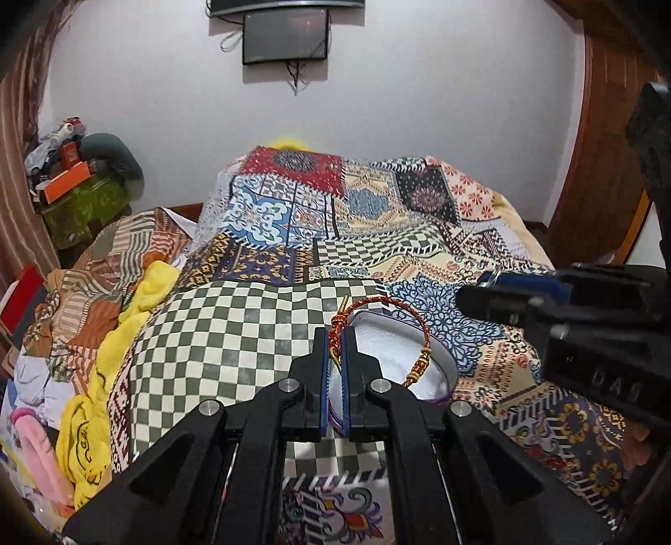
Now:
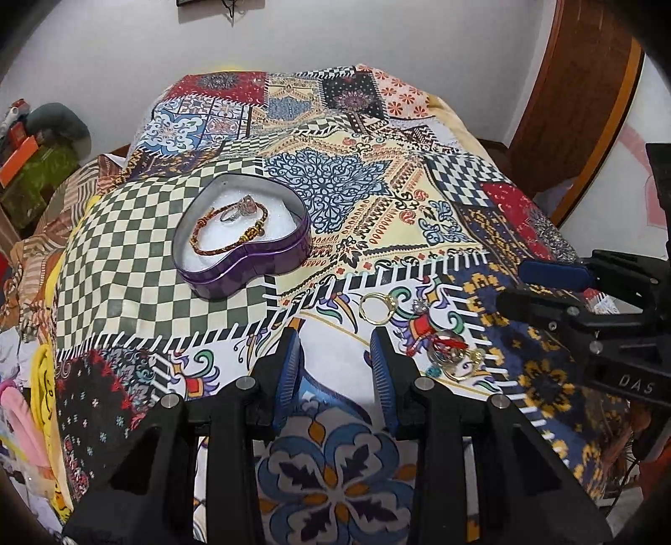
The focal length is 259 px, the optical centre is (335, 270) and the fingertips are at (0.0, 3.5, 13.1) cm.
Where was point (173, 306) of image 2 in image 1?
[315, 446]
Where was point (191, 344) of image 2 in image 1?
[341, 482]
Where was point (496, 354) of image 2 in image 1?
[577, 462]
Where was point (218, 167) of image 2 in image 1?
[339, 289]
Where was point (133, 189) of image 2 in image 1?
[237, 294]
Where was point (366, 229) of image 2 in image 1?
[498, 379]
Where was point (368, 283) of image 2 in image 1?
[503, 427]
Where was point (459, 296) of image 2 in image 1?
[556, 425]
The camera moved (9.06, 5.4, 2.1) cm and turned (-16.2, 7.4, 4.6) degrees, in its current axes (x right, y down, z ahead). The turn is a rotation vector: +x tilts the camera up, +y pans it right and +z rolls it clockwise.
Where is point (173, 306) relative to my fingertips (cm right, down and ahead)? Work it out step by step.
In image 1: (315, 446)
Lens distortion: too large to triangulate
Estimated depth ≈ 16.1 cm
Right of the camera ≈ -11.8 cm
Down from the camera ≈ 2.6 cm
From the fingertips = (right, down, depth) - fingertips = (-11.8, 2.6, 16.1) - (0.0, 3.5, 13.1) = (-11.8, -0.9, 3.0) cm
Between the fingers? no
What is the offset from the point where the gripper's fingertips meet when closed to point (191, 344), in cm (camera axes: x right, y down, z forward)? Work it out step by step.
In image 1: (341, 482)
Lens distortion: too large to triangulate
Estimated depth ≈ 14.8 cm
Right of the camera ≈ -9.6 cm
Down from the camera ≈ 5.0 cm
From the fingertips = (right, down, depth) - fingertips = (-9.6, 5.0, 14.8) - (0.0, 3.5, 13.1) = (-9.6, 1.5, 1.7) cm
Between the fingers? no
